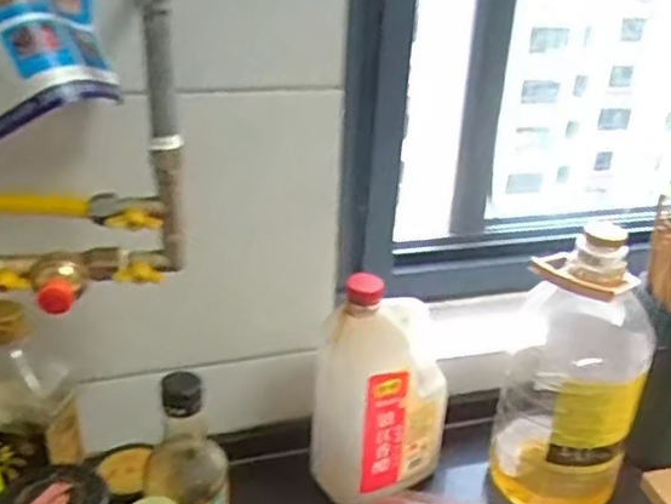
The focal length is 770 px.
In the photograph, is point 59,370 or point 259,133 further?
point 259,133

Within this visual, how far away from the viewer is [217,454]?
0.602m

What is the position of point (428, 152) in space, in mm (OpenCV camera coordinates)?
(170, -183, 1401)

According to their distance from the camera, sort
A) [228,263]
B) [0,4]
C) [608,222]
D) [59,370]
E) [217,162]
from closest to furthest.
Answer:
[0,4], [59,370], [217,162], [228,263], [608,222]

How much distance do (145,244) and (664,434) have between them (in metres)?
0.667

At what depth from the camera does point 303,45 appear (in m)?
0.844

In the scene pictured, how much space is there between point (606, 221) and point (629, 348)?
1.015ft

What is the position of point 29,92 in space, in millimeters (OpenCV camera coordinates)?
(-225, -117, 591)

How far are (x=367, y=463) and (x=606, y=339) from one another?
293mm

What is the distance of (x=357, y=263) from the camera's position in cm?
92.1

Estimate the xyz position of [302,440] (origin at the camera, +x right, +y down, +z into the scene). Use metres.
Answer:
(-0.037, 0.210, 0.852)

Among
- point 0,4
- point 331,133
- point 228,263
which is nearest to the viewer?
point 0,4

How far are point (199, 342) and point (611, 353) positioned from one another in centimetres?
52.6

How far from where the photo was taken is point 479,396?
0.905 m

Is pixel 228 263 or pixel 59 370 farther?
pixel 228 263

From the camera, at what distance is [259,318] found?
3.229 feet

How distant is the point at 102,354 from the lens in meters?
1.046

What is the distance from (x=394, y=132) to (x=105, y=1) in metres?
0.354

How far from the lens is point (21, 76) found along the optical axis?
1.927ft

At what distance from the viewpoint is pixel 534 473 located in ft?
2.619

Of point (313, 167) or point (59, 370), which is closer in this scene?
point (59, 370)

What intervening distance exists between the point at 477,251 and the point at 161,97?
54.2 cm

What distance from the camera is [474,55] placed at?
0.876 meters
